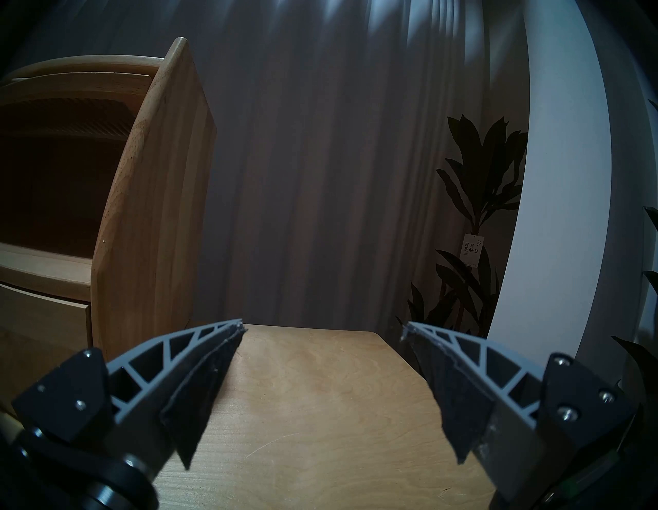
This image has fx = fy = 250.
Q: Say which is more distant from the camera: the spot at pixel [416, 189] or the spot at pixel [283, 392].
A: spot at pixel [416, 189]
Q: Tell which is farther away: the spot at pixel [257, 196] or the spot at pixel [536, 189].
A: spot at pixel [257, 196]
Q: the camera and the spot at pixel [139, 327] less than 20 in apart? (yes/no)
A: Yes
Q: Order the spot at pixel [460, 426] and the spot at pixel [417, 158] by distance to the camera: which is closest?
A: spot at pixel [460, 426]
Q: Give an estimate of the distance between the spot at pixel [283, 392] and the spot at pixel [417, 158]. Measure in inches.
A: 47.4
